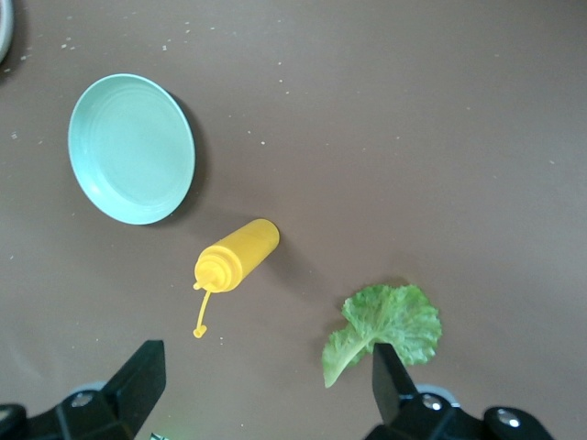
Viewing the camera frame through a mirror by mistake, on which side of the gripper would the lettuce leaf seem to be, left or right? left
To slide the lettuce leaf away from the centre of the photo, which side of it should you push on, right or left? left
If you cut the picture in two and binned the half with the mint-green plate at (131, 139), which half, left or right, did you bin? left
